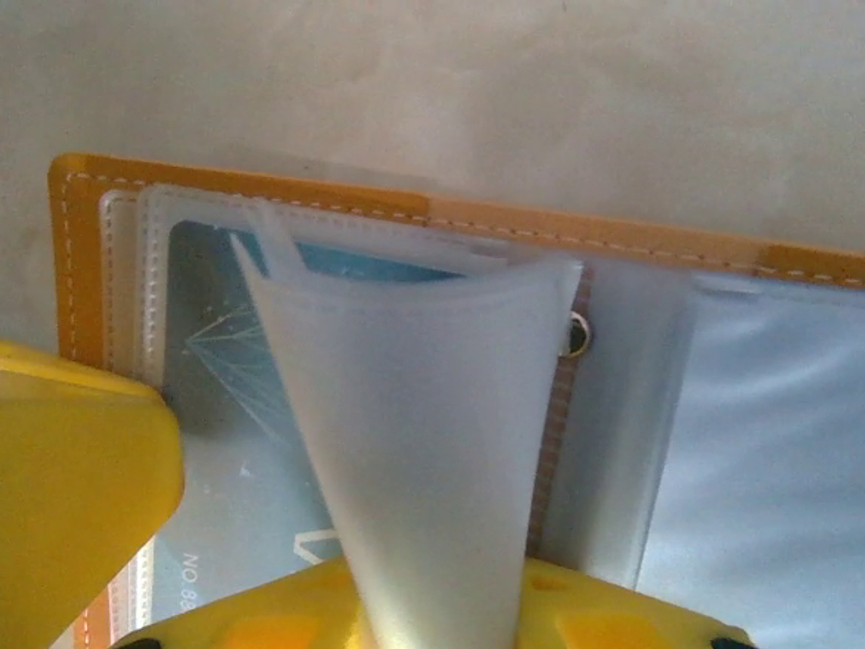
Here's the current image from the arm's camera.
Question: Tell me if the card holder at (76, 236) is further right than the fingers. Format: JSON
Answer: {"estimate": false}

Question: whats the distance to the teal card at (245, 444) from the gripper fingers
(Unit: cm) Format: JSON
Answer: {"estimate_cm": 3.8}

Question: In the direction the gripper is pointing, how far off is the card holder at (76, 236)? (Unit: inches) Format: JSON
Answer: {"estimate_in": 1.0}

